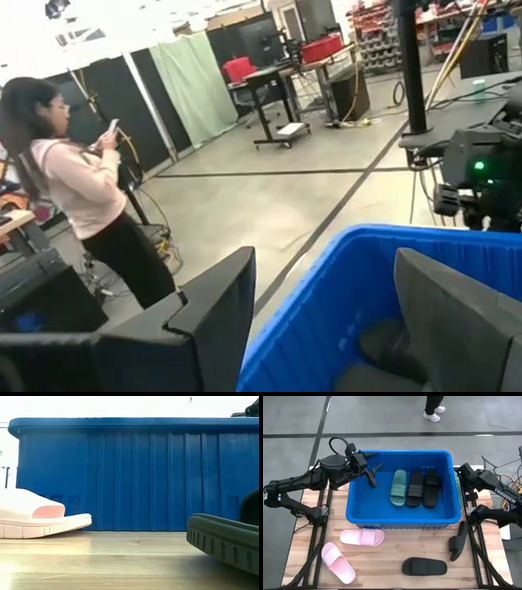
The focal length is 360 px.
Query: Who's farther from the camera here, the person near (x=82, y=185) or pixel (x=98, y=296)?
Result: pixel (x=98, y=296)
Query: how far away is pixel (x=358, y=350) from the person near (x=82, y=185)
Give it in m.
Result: 1.3
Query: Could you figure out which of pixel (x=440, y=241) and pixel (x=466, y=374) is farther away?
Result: pixel (x=440, y=241)
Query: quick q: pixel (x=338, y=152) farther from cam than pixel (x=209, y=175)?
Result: nope
